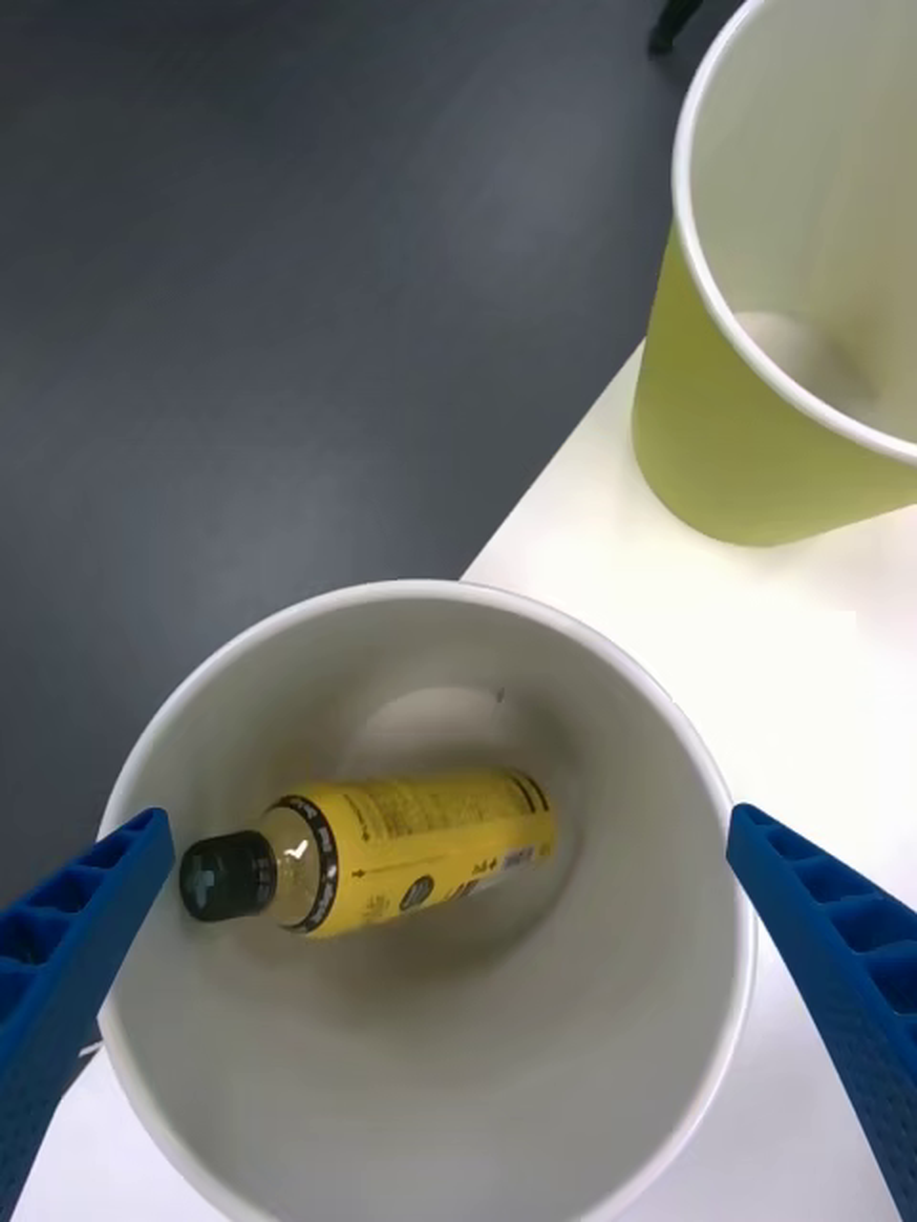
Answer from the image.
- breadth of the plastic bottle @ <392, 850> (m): 0.06
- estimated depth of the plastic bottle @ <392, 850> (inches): 12
